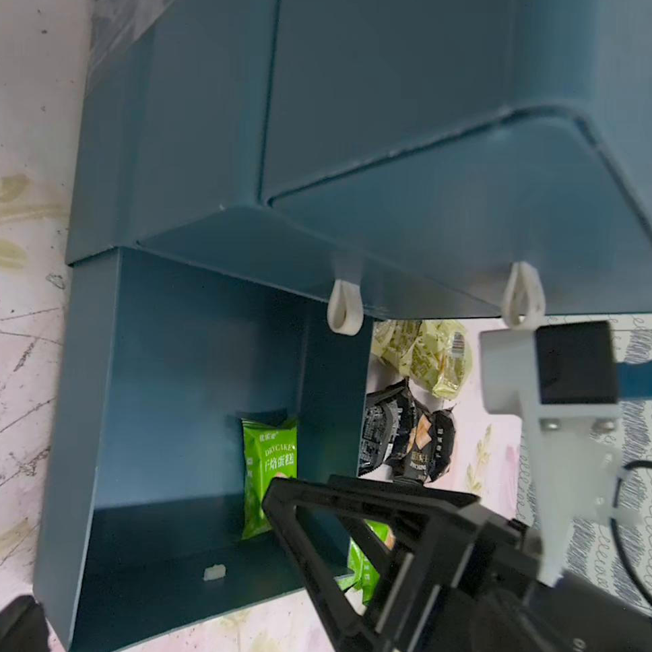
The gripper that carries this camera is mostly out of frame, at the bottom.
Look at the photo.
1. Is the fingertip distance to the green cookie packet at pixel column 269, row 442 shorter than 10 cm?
no
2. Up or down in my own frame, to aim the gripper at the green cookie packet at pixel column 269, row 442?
down
